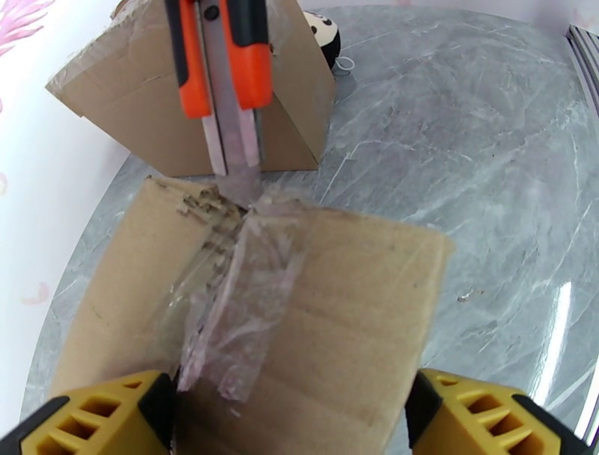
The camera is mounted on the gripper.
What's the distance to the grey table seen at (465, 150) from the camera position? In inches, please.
10.2 in

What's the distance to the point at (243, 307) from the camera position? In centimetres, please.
9.1 cm

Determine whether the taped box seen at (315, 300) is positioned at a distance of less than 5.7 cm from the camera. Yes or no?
no

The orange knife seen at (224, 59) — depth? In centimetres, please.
8.3 cm

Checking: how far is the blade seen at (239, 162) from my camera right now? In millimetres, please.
100 mm

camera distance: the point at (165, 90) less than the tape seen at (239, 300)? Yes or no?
no

